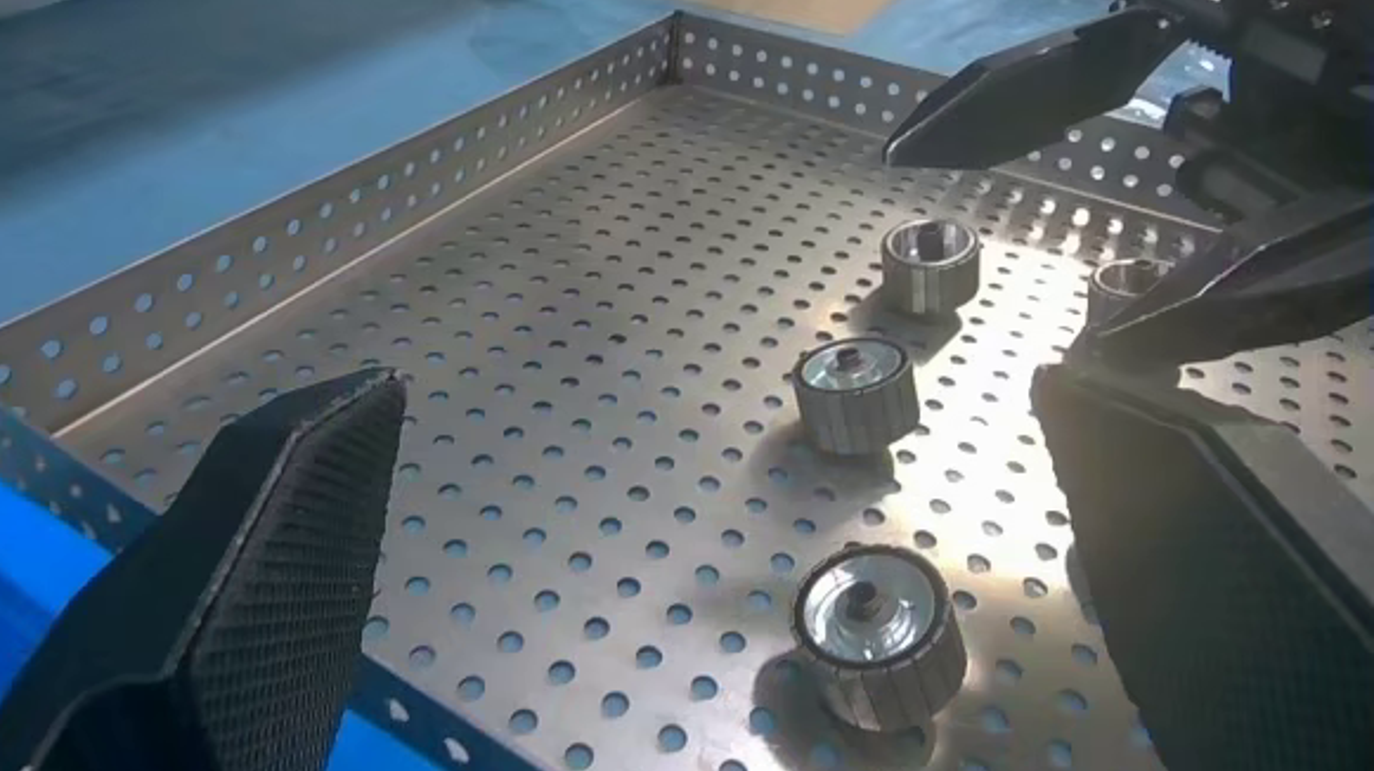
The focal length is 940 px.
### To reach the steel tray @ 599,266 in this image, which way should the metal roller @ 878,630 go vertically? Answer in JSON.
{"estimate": "up"}

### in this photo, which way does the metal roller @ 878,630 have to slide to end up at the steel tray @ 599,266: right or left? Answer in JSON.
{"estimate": "left"}

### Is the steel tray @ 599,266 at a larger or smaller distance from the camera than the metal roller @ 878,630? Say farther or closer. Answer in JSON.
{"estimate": "farther"}

